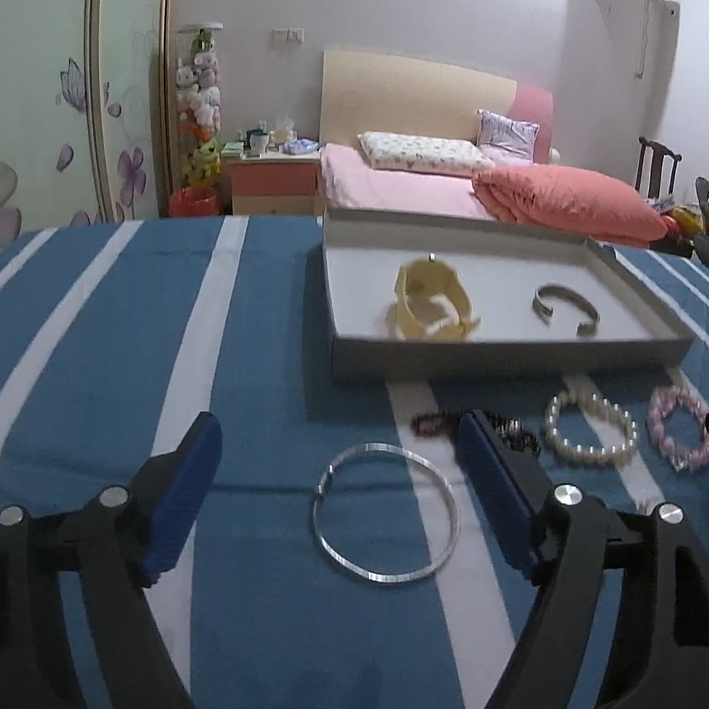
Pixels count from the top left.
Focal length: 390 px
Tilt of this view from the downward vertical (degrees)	50
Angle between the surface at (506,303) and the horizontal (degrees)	1
